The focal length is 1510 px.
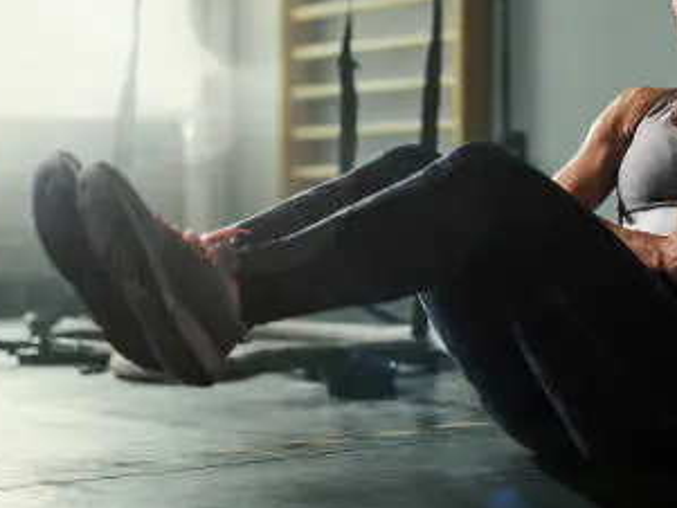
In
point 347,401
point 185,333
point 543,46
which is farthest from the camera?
point 543,46

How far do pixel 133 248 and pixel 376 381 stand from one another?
1.72 metres

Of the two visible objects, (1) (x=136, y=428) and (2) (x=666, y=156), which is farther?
(1) (x=136, y=428)

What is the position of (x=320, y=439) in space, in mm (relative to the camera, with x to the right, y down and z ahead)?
(-28, 295, 2435)

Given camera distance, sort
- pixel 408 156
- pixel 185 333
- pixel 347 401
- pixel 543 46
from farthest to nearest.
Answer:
pixel 543 46 > pixel 347 401 > pixel 408 156 > pixel 185 333

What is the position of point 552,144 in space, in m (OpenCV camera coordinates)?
(0.74, -0.38, 5.18)

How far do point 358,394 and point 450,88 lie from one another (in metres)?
2.57

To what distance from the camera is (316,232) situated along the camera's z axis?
1.45 m

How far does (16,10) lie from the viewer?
5581mm

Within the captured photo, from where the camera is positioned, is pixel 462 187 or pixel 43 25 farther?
pixel 43 25

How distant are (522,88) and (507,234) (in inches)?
149

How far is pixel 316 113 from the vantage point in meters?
5.94

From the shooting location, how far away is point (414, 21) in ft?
18.0

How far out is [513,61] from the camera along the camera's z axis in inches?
208

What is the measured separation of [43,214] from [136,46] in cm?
142

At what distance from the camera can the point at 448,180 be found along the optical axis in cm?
148

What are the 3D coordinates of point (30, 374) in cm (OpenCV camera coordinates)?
(-72, 28, 365)

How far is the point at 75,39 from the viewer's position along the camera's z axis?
225 inches

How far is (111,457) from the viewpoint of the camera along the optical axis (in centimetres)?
229

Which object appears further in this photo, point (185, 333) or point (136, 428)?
point (136, 428)

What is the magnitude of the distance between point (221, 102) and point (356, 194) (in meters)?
4.65

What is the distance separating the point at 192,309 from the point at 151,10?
4898 mm

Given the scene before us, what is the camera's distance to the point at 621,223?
1909mm
